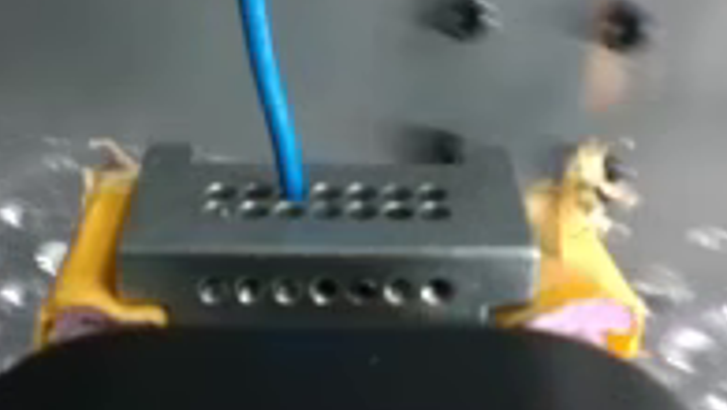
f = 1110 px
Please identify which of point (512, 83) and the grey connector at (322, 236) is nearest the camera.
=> Of point (512, 83) and the grey connector at (322, 236), the camera is closer to the grey connector at (322, 236).
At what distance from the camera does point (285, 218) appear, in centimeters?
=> The distance between the lens and point (285, 218) is 12.2 centimeters.
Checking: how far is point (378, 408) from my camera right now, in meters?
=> Relative to the camera, point (378, 408) sits at a depth of 0.082 meters.
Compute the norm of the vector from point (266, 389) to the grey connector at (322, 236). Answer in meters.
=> Measured in 3D, the distance from point (266, 389) to the grey connector at (322, 236) is 0.036 meters.
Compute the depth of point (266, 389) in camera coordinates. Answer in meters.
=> Seen from the camera, point (266, 389) lies at a depth of 0.084 meters.
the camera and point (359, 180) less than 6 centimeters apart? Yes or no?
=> no
